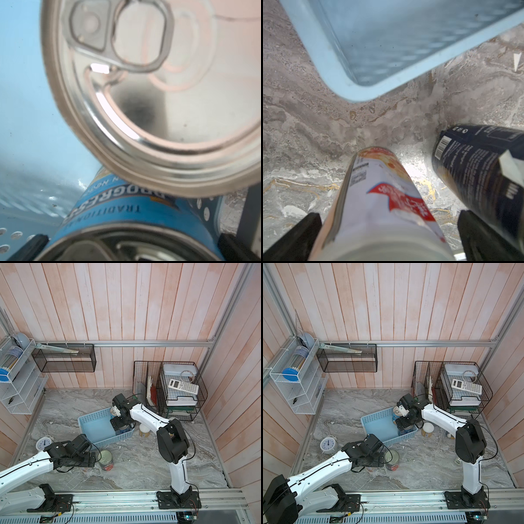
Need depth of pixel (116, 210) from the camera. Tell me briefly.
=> The depth of pixel (116, 210) is 6.3 centimetres.
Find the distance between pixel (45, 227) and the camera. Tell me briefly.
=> Pixel (45, 227) sits 17.4 centimetres from the camera.
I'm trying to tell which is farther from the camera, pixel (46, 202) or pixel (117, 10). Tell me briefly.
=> Out of pixel (46, 202) and pixel (117, 10), the one further from the camera is pixel (46, 202).
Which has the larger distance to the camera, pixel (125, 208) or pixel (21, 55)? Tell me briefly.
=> Seen from the camera, of pixel (125, 208) and pixel (21, 55) the further one is pixel (21, 55).
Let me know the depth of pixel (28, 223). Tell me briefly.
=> Along the camera's viewing axis, pixel (28, 223) is 17.5 centimetres out.
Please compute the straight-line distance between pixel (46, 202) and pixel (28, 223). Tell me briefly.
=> The direct distance between pixel (46, 202) and pixel (28, 223) works out to 2.2 centimetres.
